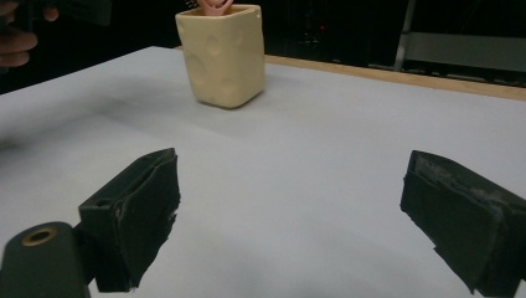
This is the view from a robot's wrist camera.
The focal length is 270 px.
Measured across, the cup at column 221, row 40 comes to 98 millimeters.
